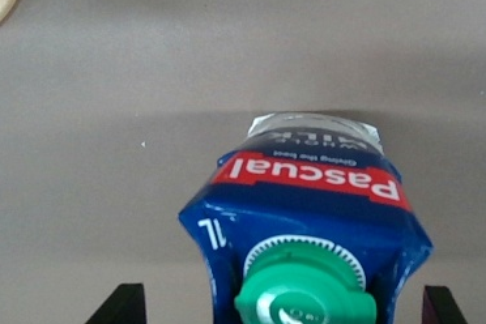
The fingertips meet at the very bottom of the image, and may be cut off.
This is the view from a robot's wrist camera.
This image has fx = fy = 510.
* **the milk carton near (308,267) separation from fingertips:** 0.050 metres.
